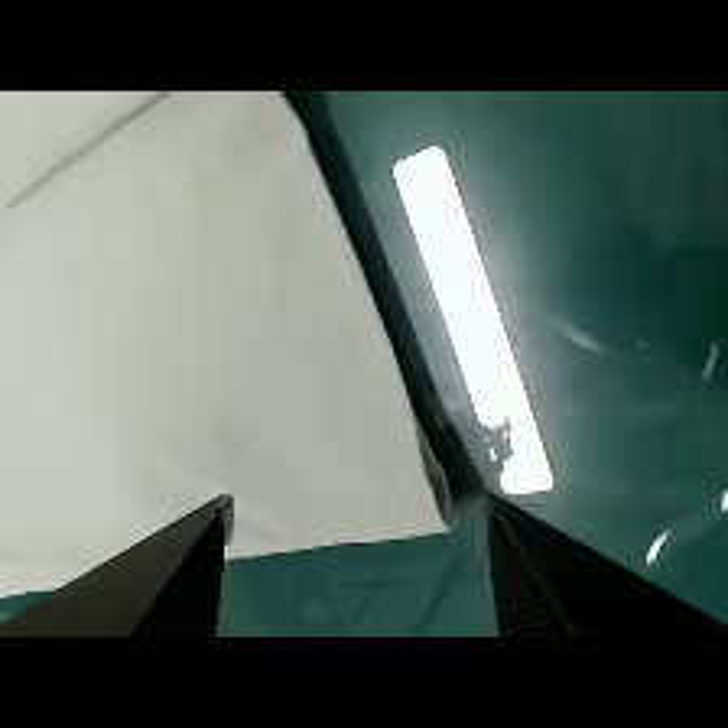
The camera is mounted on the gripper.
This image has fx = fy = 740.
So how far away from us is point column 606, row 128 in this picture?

0.213 m

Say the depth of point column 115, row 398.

0.343 m

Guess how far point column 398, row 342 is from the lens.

0.267 m

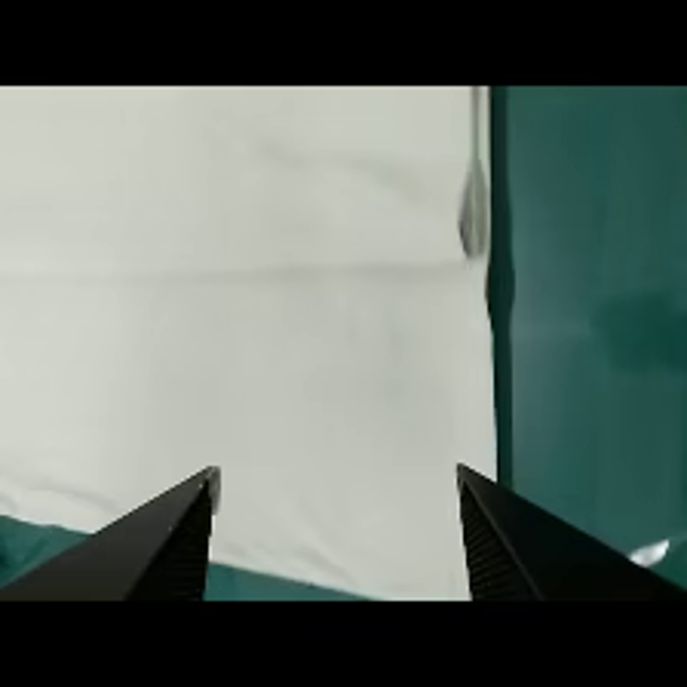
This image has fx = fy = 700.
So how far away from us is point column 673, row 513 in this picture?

0.298 m

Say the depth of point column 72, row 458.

0.490 m

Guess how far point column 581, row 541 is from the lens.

0.122 m

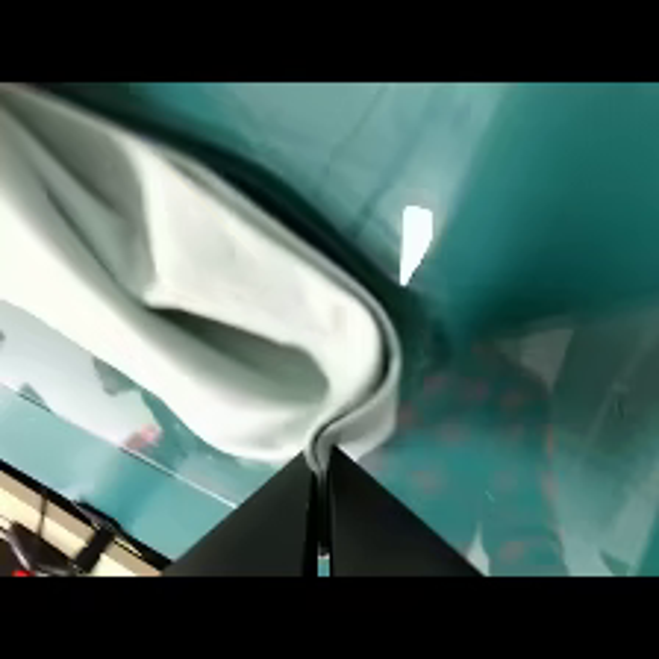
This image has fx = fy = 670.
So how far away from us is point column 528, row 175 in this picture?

0.126 m

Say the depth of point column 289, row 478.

0.145 m

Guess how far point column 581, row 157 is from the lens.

0.119 m

